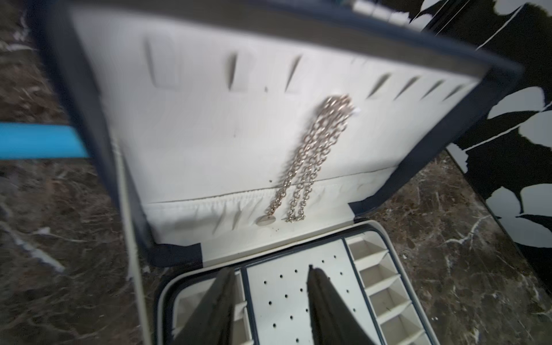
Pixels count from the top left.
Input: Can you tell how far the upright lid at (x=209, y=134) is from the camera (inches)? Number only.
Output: 3.8
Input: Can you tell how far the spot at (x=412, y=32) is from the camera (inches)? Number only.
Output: 3.6
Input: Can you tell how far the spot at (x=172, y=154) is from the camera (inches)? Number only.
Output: 3.9
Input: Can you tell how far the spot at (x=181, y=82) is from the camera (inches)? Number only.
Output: 3.0
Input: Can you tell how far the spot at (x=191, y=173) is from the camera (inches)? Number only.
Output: 4.4
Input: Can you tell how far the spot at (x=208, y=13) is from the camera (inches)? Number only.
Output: 2.5
